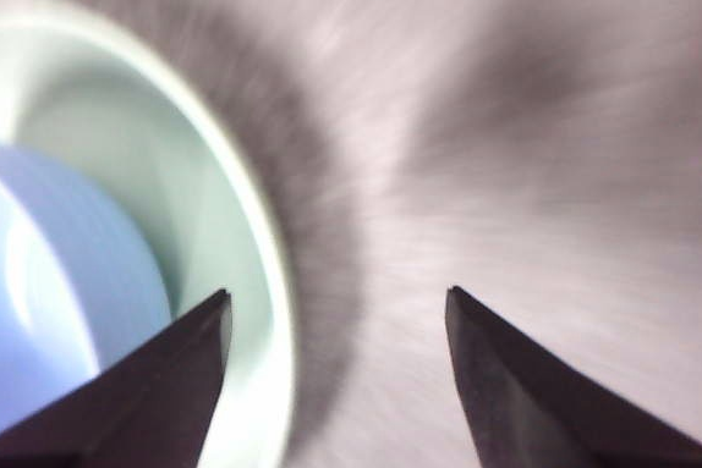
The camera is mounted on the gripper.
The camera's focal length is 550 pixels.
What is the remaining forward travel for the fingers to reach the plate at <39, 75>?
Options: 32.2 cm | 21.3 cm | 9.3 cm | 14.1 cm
9.3 cm
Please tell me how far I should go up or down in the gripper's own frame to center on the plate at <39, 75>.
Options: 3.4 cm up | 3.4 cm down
3.4 cm up
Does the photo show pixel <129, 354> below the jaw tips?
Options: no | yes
yes
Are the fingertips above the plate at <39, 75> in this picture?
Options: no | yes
no
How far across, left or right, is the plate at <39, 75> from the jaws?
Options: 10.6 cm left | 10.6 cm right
10.6 cm left
